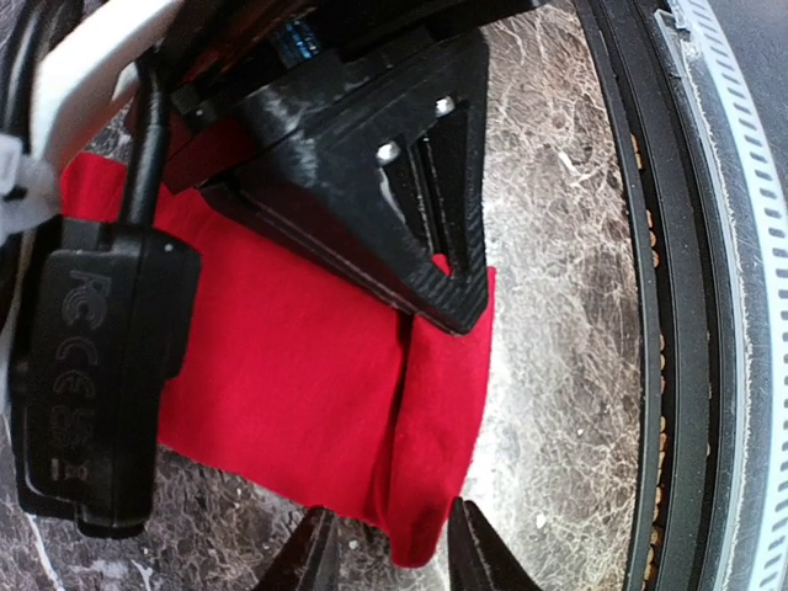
Input: In the gripper frame, what's the up/down move from the current aim to the thick roll @ <443, 406>? I need it in inches.
Output: 0.5 in up.
Input: Tell me how much farther the gripper must advance to line up with the thick roll @ <443, 406>. I need it in inches.
Output: About 1.1 in.
